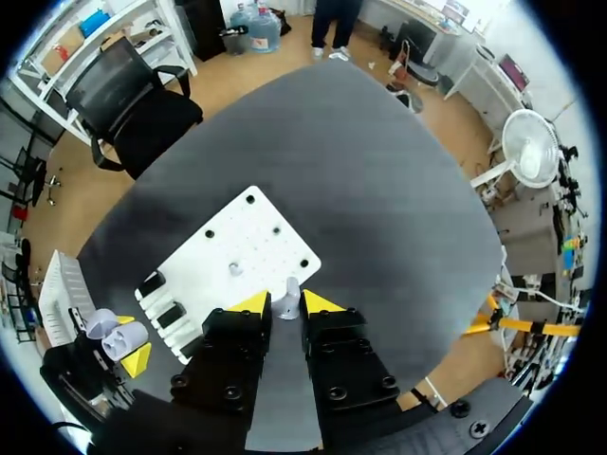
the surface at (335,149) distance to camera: 12.7 inches
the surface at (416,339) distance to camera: 10.2 inches
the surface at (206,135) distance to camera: 12.9 inches
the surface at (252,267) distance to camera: 11.0 inches
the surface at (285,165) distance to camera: 12.4 inches
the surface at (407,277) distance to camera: 11.0 inches
